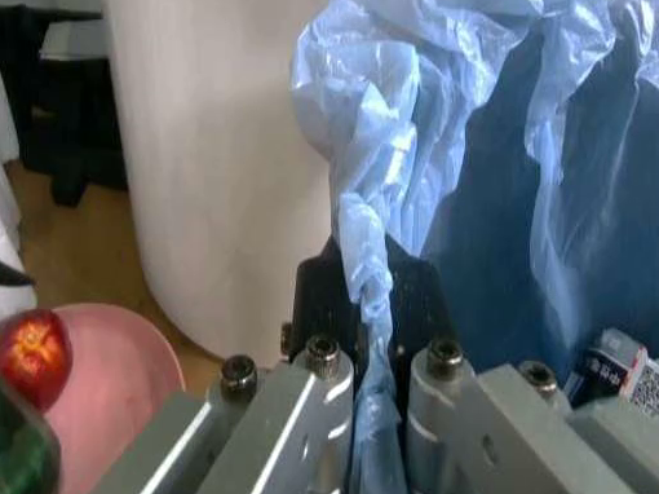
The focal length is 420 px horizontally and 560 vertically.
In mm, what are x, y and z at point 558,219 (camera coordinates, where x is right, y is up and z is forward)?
(110, 10, 201)

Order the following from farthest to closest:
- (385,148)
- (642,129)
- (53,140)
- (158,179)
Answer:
(53,140) → (158,179) → (642,129) → (385,148)

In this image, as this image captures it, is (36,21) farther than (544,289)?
Yes

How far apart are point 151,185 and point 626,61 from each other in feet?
1.189

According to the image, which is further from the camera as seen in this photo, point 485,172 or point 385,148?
point 485,172

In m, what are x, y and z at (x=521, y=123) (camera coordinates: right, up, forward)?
(0.077, 0.037, 0.168)

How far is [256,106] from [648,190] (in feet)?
0.745

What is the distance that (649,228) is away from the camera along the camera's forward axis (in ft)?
0.631

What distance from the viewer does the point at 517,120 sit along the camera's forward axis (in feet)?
0.550

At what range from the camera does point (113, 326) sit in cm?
44.4

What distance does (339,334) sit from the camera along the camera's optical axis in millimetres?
101

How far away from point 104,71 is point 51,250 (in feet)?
0.690

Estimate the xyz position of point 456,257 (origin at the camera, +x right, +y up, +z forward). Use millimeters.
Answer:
(63, -4, 208)

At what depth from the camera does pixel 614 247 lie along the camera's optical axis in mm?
202

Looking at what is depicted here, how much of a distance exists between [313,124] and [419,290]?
4.7cm

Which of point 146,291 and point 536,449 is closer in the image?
point 536,449

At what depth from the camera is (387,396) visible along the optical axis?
97 mm

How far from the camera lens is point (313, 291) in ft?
0.363

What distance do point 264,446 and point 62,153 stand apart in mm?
599

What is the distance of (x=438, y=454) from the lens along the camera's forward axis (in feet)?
0.298

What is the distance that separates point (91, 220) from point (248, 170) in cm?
31.5

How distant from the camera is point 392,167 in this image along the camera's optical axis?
10.9 cm

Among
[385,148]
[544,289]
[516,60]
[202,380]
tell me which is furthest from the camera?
[202,380]
